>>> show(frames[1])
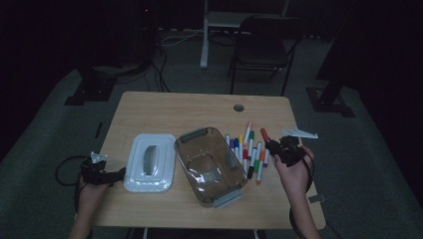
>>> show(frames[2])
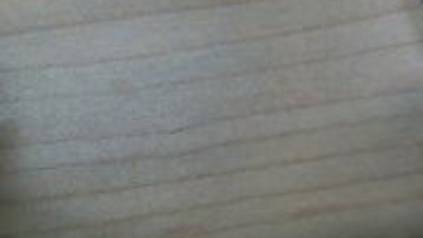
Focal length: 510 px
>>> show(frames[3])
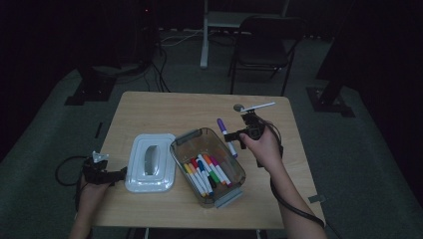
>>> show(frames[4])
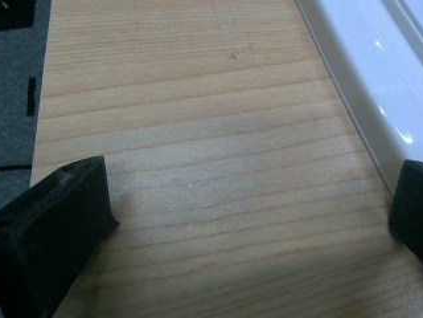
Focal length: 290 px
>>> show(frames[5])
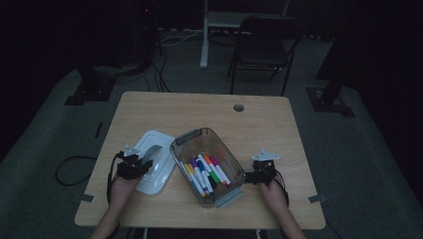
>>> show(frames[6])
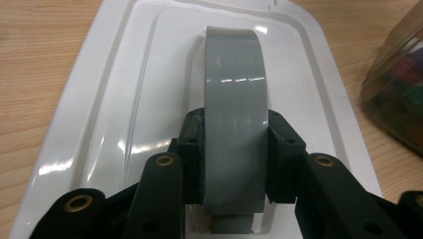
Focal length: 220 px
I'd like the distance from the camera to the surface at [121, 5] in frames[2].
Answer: 11.2 centimetres.
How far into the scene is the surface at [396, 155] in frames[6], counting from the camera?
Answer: 14.8 centimetres.
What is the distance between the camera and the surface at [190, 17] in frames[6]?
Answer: 18.0 centimetres.
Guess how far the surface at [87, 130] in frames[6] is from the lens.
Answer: 12.4 centimetres.
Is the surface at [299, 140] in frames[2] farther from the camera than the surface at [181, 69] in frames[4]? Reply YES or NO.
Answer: NO.
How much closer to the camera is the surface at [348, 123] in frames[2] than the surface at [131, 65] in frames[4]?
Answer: 2.2 centimetres.
